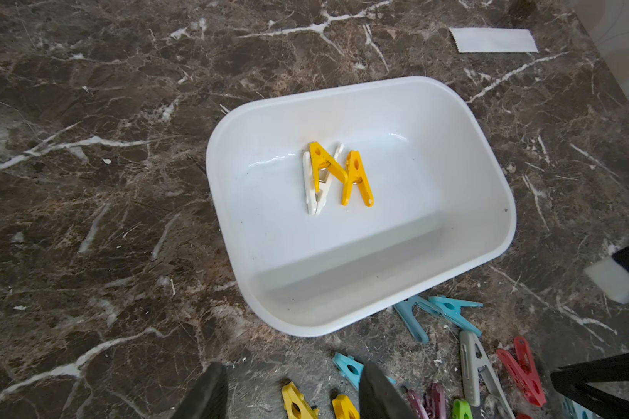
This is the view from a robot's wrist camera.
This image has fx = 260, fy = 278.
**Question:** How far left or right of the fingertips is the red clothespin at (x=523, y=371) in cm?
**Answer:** The side-to-side move that centers the gripper on the red clothespin at (x=523, y=371) is 22.0 cm right.

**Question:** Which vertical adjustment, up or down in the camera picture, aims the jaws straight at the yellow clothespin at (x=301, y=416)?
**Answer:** In the gripper's camera frame, the direction toward the yellow clothespin at (x=301, y=416) is down.

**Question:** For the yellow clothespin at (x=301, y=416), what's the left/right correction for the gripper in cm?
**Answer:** The lateral offset of the yellow clothespin at (x=301, y=416) from the gripper fingertips is 0.8 cm right.

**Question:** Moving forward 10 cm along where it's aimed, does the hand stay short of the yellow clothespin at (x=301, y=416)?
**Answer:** No.

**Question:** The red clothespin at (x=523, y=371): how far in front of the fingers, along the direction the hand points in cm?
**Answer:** Looking down the gripper's axis, the fingertips are behind the red clothespin at (x=523, y=371) by 10.0 cm.

